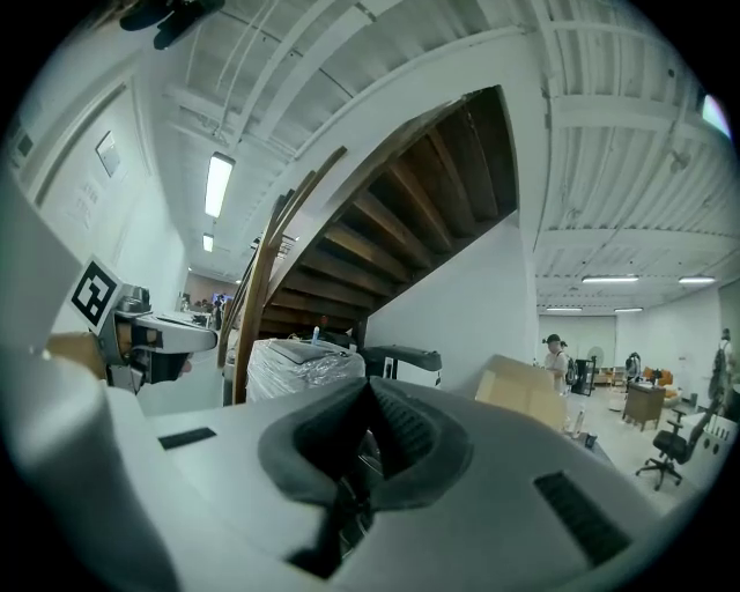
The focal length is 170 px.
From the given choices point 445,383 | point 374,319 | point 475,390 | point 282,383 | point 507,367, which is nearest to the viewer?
point 282,383

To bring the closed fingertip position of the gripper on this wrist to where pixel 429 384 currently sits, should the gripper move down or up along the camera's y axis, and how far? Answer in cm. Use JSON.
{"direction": "down", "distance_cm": 63.4}

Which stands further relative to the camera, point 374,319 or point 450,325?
point 374,319

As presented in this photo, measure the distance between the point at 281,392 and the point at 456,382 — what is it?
1.473 metres

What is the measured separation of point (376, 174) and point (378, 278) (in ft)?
3.504

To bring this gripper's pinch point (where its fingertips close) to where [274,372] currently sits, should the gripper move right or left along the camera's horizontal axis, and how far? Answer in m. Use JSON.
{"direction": "left", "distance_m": 0.464}

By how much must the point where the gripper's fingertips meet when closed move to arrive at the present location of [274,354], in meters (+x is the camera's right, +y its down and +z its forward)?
(-0.492, 0.265, 0.714)

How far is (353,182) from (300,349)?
952mm

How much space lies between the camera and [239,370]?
1189 millimetres

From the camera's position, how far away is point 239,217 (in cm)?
219.4

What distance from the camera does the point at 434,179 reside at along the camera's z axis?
967 mm

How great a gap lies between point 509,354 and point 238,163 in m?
3.083

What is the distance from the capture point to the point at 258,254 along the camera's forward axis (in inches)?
52.96

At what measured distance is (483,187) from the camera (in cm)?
106.7

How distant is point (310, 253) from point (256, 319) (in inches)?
29.94

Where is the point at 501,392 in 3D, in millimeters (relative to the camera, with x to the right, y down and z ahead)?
(738, 556, 765)

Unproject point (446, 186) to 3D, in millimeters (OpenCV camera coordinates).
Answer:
(515, -716, 1003)

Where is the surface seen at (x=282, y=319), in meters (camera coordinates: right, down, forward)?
(-0.872, 0.261, 1.631)

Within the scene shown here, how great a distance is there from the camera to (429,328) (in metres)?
1.696

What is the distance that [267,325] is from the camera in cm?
163.4

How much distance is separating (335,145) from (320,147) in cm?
10.7

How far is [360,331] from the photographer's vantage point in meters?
2.255

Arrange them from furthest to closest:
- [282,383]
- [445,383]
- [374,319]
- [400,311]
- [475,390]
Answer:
[374,319], [400,311], [445,383], [475,390], [282,383]

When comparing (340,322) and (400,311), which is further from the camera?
(340,322)

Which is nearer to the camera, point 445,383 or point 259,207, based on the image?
point 445,383

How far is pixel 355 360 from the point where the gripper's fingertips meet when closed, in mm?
880

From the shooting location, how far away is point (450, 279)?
1.637 m
